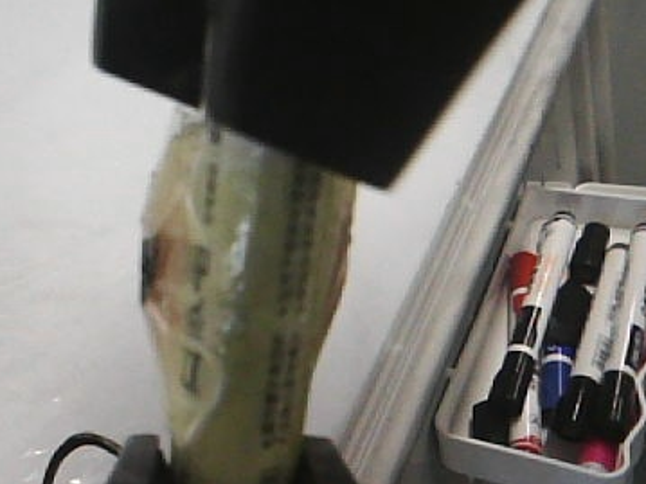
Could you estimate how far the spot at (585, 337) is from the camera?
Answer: Approximately 469 mm
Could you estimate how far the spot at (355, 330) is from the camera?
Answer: Approximately 270 mm
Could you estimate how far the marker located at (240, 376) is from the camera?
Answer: Approximately 95 mm
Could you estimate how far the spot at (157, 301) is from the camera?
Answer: Approximately 99 mm
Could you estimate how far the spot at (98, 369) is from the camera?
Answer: Approximately 217 mm
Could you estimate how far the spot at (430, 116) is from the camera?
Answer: Approximately 82 mm
